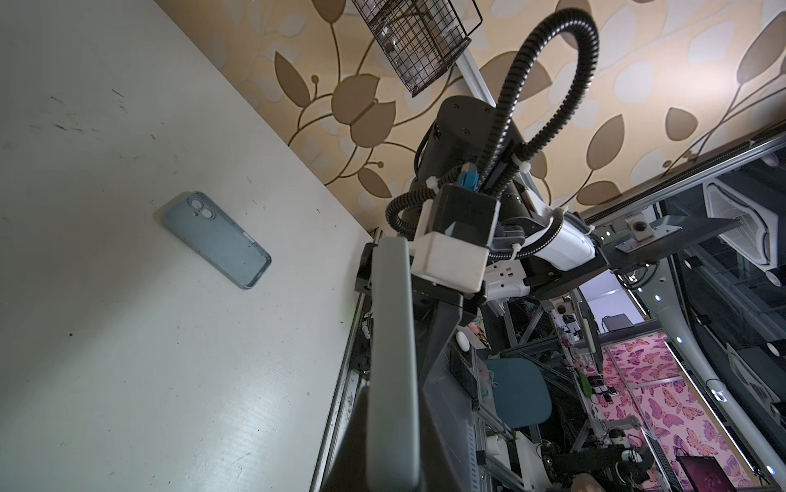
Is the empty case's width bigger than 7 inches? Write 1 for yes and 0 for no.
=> 0
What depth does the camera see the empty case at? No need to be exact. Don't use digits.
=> sixteen inches
